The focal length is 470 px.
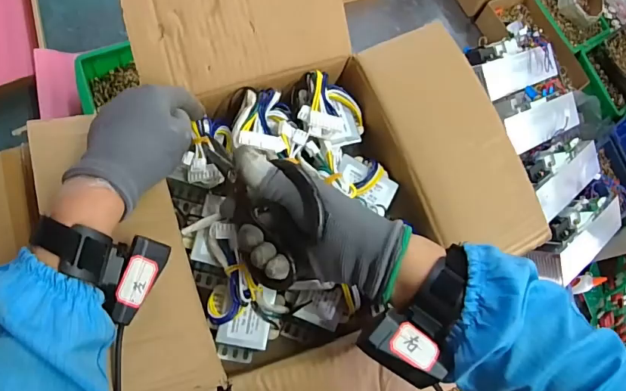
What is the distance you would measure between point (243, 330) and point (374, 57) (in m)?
0.311

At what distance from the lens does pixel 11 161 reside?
14.57 inches

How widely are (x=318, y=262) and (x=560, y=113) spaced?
0.602 m

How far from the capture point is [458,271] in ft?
1.068

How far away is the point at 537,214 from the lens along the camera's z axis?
1.513ft

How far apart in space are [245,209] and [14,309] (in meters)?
0.213

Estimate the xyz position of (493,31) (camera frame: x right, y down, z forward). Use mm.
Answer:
(400, -324, 893)

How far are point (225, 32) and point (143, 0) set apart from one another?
0.289ft

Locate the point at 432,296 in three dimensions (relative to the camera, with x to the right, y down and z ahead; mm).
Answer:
(88, 72, 323)

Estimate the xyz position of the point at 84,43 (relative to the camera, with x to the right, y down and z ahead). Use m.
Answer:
(-0.390, -0.265, 0.703)

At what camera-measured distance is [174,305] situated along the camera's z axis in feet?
1.220

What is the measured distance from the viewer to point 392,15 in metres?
0.966

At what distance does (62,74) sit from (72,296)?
0.541 metres

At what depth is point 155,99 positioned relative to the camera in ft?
1.140

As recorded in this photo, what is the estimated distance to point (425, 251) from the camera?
0.337 meters

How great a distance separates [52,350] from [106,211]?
0.336ft

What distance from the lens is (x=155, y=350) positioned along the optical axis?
342 millimetres

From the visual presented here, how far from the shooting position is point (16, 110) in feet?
2.114
